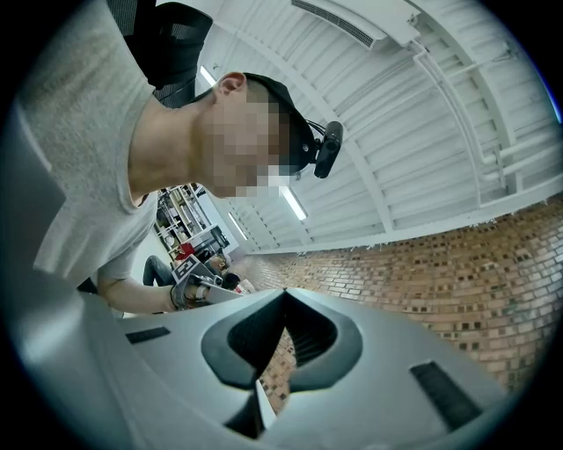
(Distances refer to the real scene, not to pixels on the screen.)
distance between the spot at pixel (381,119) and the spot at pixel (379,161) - 0.49 m
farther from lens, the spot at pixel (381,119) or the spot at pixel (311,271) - the spot at pixel (311,271)
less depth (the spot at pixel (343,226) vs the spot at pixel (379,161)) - the spot at pixel (379,161)
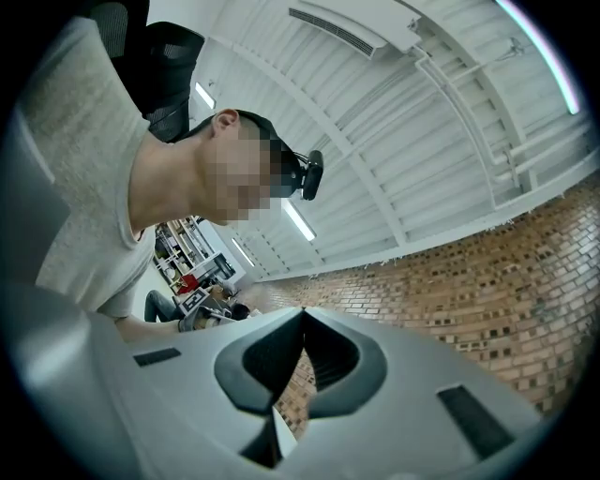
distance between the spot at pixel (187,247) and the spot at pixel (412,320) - 4.99 m
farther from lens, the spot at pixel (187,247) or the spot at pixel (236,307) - the spot at pixel (187,247)
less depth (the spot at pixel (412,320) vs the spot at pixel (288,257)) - the spot at pixel (412,320)
